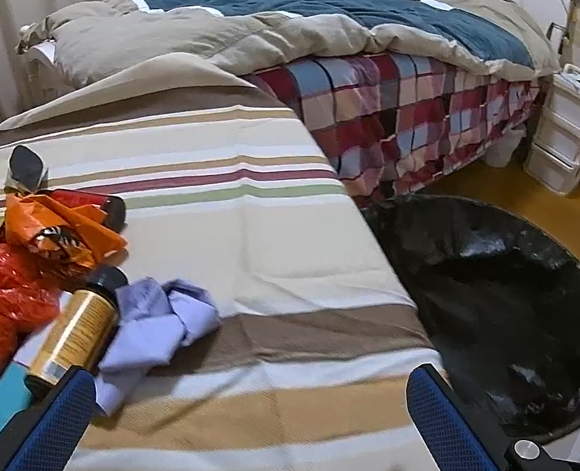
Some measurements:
- Which is closest to the camera between the spot at pixel (258,158) and the spot at pixel (473,330)?
(A) the spot at pixel (258,158)
(B) the spot at pixel (473,330)
- A
- How much further from the lens than the spot at pixel (258,452) is the spot at pixel (85,106)?
(A) 45.8 cm
(B) 15.3 cm
(C) 31.8 cm
(D) 22.0 cm
- D
- Of the spot at pixel (487,284) and the spot at pixel (540,214), is the latter farther from the camera?
(A) No
(B) Yes
- B
- Compute the depth of the spot at pixel (290,282) in camera coordinates.
(A) 11.3 cm
(B) 18.8 cm
(C) 6.8 cm
(D) 31.4 cm
- B
- Please compute the straight-line distance between the spot at pixel (487,284) and the spot at pixel (258,158).
(A) 28.0 cm
(B) 13.1 cm
- A
